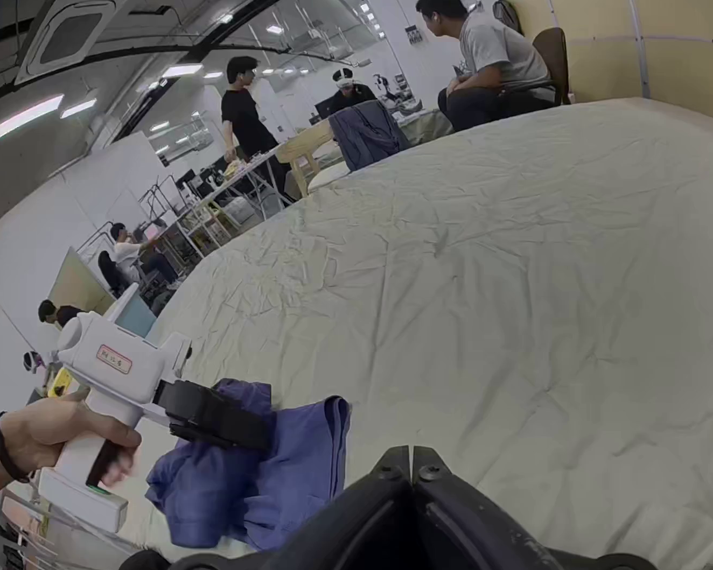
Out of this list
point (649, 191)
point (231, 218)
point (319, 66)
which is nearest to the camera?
point (649, 191)

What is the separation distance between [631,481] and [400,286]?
0.347 m

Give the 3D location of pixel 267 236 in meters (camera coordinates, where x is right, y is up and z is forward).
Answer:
(-0.302, 0.166, 1.008)

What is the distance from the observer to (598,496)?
0.122 meters

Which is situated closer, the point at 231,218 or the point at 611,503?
the point at 611,503

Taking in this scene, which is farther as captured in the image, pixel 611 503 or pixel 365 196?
pixel 365 196

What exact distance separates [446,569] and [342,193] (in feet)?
3.130

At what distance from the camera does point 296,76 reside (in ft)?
21.799

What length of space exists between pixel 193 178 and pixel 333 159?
18.658 ft

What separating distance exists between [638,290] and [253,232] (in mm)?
1200

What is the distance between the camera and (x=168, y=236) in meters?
3.871

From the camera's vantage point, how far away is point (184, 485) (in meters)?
0.240

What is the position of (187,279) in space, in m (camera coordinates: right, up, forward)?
(-0.746, 0.039, 1.238)

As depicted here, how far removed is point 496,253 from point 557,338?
15.9 cm

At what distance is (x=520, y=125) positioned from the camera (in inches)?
30.06

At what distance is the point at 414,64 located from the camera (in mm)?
5148

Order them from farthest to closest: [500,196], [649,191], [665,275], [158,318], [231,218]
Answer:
[231,218] → [158,318] → [500,196] → [649,191] → [665,275]

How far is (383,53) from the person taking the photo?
18.395 feet

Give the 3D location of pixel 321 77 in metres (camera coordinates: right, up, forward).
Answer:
(-1.105, 5.179, 6.613)

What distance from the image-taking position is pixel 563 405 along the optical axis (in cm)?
18.5

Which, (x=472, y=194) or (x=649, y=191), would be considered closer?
(x=649, y=191)

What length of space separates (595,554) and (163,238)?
4.726m

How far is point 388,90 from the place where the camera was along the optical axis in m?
6.006
